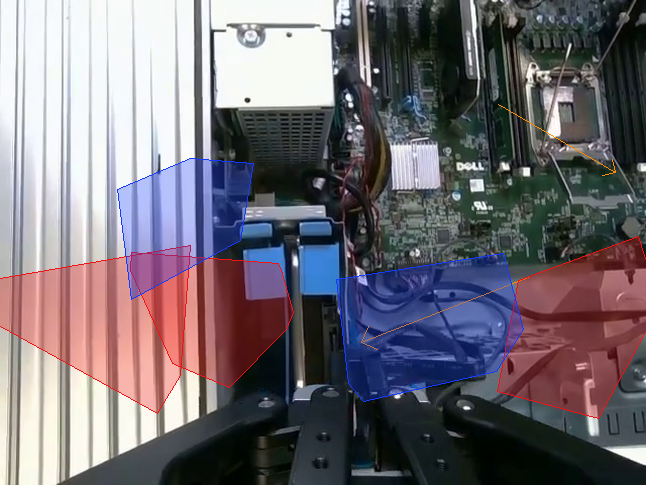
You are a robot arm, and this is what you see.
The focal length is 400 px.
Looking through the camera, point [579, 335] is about 300 millimeters away.
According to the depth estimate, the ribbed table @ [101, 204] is 353 millimeters from the camera.
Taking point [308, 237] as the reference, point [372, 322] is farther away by 138 millimeters.
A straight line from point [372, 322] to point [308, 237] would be 164 millimeters long.
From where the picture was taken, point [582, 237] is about 369 millimeters away.
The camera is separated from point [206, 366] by 191 millimeters.
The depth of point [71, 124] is 358 millimeters.
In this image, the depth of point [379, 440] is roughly 99 millimeters.
